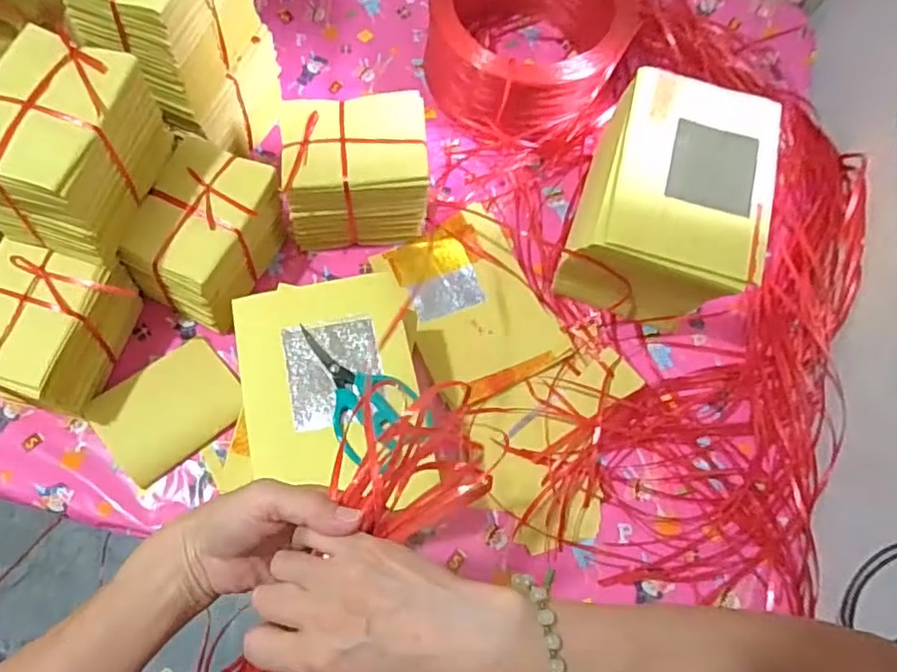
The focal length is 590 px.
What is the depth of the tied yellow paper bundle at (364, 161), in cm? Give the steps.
Edge pixels: (360, 96), (360, 247)
Real size: about 18.5 cm
Size in pixels = 247 - 96 = 151 px
Depth = focal length * real size / size in pixels = 590 * 18.5 / 151 = 72.3 cm
